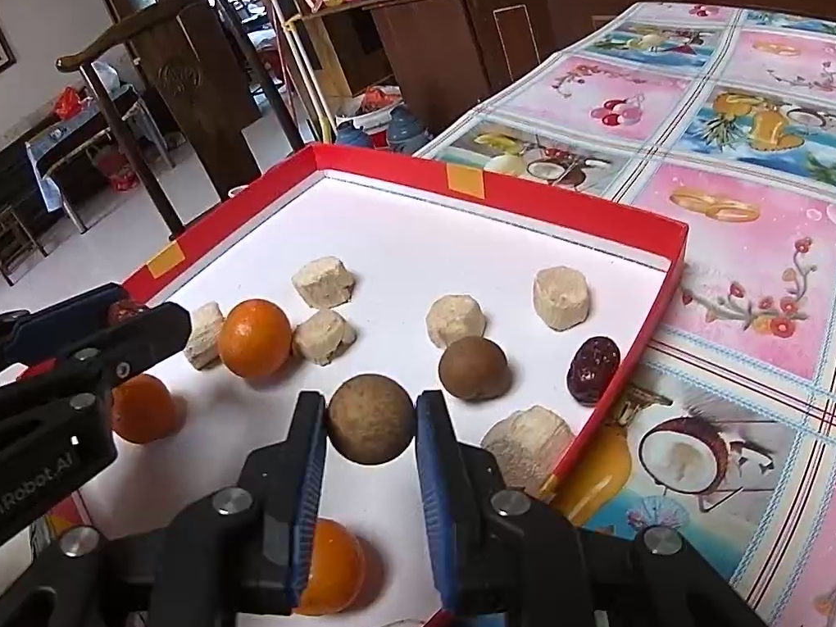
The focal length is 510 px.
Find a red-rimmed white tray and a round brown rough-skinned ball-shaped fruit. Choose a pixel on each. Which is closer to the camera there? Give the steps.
Red-rimmed white tray: at (420, 231), depth ~ 26.6 cm
Round brown rough-skinned ball-shaped fruit: at (370, 412), depth ~ 10.8 cm
Compare the depths: 10.8 < 26.6
Closer: round brown rough-skinned ball-shaped fruit
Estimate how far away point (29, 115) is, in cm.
362.7
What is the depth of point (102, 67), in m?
2.991
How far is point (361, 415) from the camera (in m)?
0.108
